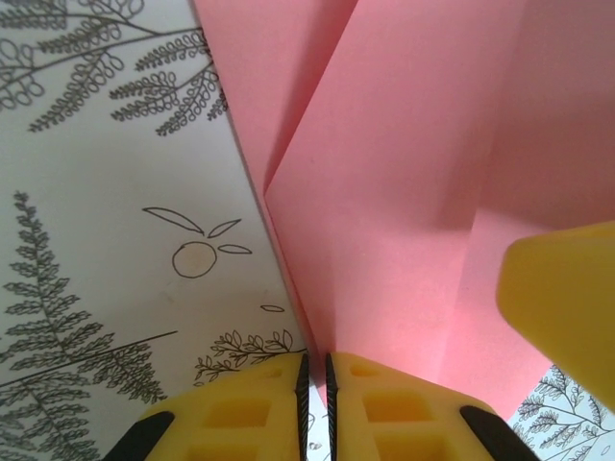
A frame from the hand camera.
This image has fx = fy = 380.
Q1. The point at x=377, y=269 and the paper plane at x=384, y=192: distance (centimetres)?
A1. 2 cm

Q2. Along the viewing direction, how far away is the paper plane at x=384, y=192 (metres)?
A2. 0.08 m

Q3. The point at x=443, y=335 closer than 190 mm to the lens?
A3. yes

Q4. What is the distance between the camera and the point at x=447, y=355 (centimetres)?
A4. 11 cm

